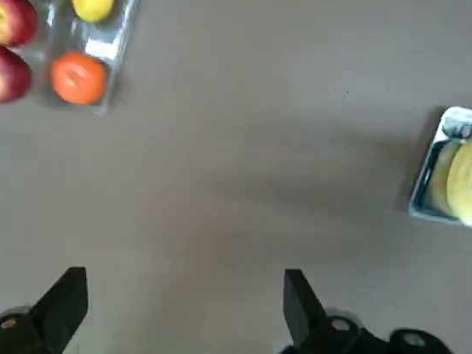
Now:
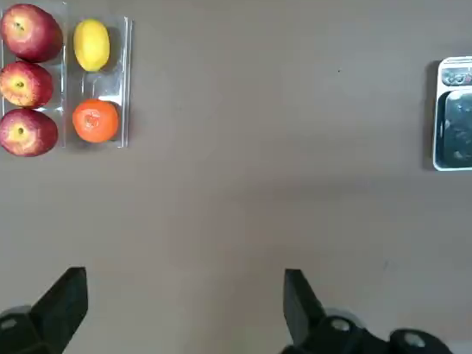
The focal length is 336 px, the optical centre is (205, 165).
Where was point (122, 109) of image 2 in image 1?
[112, 72]
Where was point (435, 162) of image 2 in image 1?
[411, 206]
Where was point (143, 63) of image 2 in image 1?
[146, 26]
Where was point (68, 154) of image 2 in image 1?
[39, 107]
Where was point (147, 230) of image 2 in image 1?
[109, 207]
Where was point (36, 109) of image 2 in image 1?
[11, 48]
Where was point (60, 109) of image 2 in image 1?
[41, 54]
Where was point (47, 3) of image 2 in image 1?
out of view
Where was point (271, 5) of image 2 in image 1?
[300, 2]
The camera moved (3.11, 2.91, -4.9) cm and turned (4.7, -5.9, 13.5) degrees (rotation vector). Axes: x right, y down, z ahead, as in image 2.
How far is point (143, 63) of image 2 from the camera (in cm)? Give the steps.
Same point in image 1: (146, 26)
Lens distortion: small
With the camera's turn undone = (146, 26) rotated by (-4.7, 5.9, -13.5) degrees = (156, 72)
Disparity in x = 156 - 143 = 13 px
Pixels from centre = 156 - 205 = -49 px
Depth = (focal length × move right - pixels from centre × move ahead) / disparity = (336 × 3.11 - (-49) × (-4.9)) / 13 = (1044.96 - 240.1) / 13 = 804.86 / 13 = 61.9 cm
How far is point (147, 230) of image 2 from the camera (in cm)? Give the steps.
Same point in image 1: (109, 207)
Lens distortion: small
With the camera's turn undone = (109, 207) rotated by (-4.7, 5.9, -13.5) degrees = (159, 251)
Disparity in y = 251 - 230 = 21 px
Pixels from centre = 251 - 165 = 86 px
Depth = (focal length × move down - pixels from centre × move ahead) / disparity = (336 × 2.91 - 86 × (-4.9)) / 21 = (977.76 - (-421.4)) / 21 = 1399.16 / 21 = 66.6 cm
